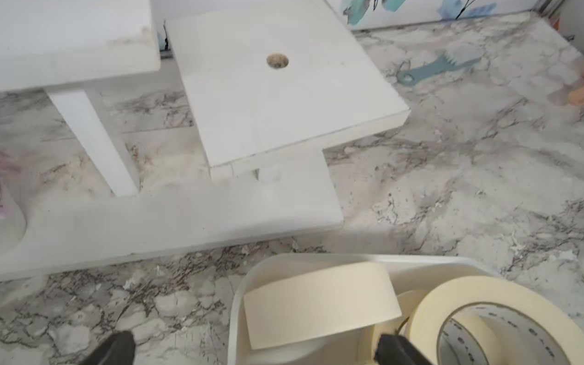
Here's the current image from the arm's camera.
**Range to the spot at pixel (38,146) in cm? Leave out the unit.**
33.6

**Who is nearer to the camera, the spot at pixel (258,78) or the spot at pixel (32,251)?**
spot at pixel (258,78)

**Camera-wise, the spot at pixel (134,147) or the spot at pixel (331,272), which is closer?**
spot at pixel (331,272)

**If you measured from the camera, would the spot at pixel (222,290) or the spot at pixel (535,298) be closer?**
spot at pixel (535,298)

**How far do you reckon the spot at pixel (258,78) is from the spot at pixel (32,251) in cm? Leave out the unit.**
27.3

